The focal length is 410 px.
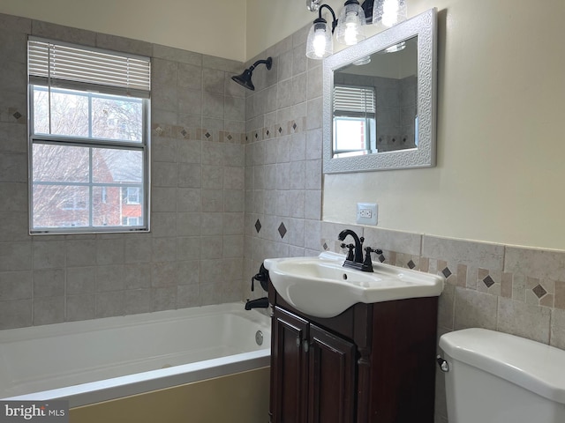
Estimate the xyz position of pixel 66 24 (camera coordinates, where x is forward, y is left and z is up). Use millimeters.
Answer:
(2504, 1330, 1156)

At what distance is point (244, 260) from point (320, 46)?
5.60 ft

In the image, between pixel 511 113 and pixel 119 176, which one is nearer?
pixel 511 113

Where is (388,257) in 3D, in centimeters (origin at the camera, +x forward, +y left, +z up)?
(180, -47, -21)

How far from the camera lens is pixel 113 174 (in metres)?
2.75

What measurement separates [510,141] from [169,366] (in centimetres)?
242

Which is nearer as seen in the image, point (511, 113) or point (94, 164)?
point (511, 113)

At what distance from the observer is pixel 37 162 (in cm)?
250

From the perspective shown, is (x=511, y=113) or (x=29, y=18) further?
(x=29, y=18)

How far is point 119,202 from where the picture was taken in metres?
2.77

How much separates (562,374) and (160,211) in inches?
95.2

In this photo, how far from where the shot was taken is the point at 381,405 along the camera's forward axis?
4.62 ft

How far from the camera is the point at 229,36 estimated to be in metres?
3.02

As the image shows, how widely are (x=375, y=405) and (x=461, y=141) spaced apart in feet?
3.25

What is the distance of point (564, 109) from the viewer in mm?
1194

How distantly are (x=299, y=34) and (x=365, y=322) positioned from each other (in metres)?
1.80

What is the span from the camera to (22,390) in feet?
7.62

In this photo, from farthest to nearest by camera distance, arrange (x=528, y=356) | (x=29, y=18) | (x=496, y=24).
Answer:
(x=29, y=18)
(x=496, y=24)
(x=528, y=356)

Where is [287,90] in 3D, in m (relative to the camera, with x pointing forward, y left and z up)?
(2.57, -0.03, 0.77)

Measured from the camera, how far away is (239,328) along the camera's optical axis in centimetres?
293

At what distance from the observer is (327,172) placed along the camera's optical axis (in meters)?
2.18

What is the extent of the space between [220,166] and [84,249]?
1076mm

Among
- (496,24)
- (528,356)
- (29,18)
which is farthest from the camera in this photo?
(29,18)
